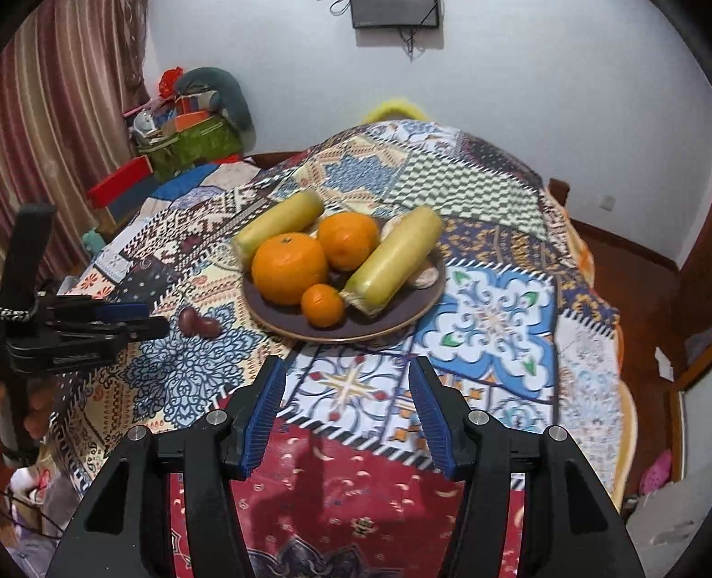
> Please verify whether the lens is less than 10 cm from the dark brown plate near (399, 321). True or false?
false
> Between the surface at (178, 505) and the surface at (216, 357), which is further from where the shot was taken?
The surface at (216, 357) is more distant.
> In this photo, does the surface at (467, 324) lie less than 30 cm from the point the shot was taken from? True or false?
true
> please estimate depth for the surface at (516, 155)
Roughly 114.9 cm from the viewpoint.
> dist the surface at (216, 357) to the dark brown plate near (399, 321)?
15.2 cm or so.
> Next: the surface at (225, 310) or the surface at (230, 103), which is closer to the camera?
That would be the surface at (225, 310).
